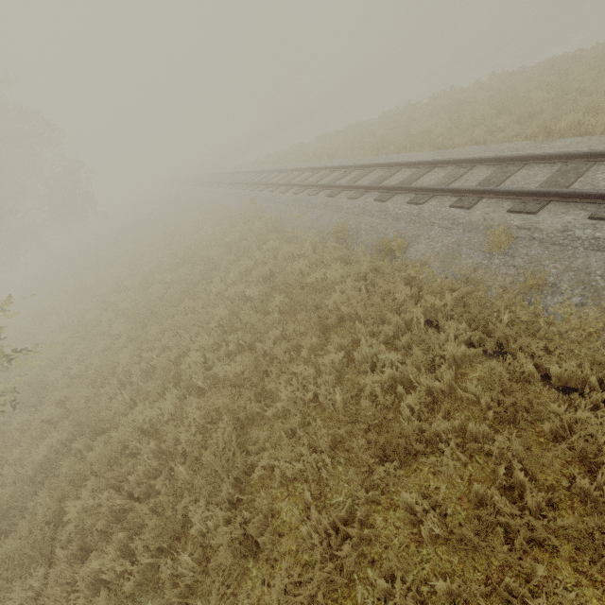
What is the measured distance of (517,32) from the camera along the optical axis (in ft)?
103

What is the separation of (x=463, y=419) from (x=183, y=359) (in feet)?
18.8

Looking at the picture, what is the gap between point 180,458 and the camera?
518 centimetres

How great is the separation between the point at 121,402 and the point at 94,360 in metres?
2.43

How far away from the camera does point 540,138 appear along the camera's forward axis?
7.88 meters

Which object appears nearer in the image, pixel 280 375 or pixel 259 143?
pixel 280 375

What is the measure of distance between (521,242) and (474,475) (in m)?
3.93

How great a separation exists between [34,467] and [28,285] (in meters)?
23.0

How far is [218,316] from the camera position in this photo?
732 centimetres

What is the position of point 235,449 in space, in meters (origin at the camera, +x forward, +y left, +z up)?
(4.39, 0.97, -2.13)

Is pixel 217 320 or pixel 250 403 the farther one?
pixel 217 320

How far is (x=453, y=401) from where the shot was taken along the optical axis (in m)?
4.11

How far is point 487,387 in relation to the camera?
4.08 metres

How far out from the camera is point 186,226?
17125 millimetres

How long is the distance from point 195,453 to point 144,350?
4.23m

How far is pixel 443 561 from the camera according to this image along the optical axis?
9.67 feet

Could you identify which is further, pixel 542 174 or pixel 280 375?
pixel 542 174

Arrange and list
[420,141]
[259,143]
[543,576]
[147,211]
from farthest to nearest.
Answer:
1. [259,143]
2. [147,211]
3. [420,141]
4. [543,576]

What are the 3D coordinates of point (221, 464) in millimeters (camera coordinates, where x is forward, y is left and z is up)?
(4273, 1142, -2290)

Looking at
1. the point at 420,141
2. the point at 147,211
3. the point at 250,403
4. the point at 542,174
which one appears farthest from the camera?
the point at 147,211

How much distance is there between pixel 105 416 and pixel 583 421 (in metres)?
7.66
